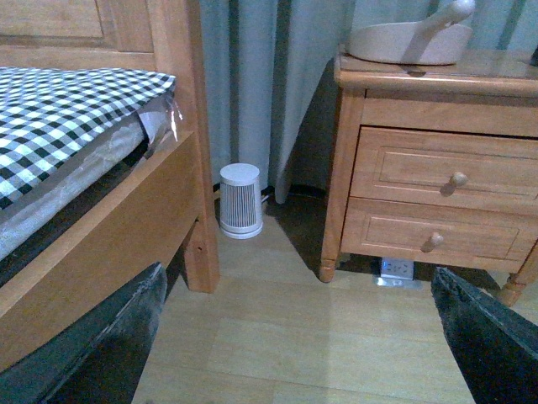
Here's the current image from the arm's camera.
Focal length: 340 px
Operator: If the camera were level and pointing due south, would the pale handle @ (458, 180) be toward the west or east?
Robot: west
Operator: If the image were rotated by four quarter turns, would the pale handle sit on the right or left?
Robot: right
